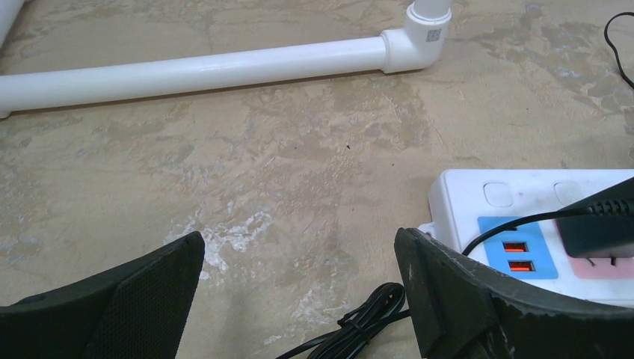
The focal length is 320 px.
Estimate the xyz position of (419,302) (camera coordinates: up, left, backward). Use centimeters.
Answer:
(-4.6, -3.7, -12.1)

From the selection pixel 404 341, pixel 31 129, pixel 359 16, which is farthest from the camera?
pixel 359 16

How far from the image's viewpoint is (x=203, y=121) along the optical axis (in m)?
0.246

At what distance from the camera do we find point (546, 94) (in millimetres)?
266

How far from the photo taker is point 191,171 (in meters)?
0.222

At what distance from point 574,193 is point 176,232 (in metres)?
0.237

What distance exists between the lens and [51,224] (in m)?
0.200

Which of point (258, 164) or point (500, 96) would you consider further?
point (500, 96)

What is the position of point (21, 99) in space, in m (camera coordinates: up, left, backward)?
(0.060, 0.221, -0.234)

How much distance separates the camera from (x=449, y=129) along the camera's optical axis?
9.63 inches

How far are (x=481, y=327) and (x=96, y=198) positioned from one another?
0.758ft

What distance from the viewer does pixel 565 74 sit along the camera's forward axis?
0.278 metres

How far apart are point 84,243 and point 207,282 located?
0.272 ft

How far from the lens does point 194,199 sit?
211mm

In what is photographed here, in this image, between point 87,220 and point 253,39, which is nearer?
point 87,220

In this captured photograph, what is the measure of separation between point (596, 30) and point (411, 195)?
28.1 cm

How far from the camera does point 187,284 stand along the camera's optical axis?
123 millimetres

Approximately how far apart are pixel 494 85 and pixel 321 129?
0.155 m

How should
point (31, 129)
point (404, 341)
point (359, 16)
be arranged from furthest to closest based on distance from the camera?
point (359, 16), point (31, 129), point (404, 341)

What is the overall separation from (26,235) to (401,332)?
0.231 m

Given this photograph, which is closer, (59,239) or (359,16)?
(59,239)

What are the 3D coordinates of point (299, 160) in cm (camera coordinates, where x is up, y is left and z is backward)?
(1.5, 1.6, -22.8)

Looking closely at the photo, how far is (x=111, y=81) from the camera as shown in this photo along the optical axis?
239 mm
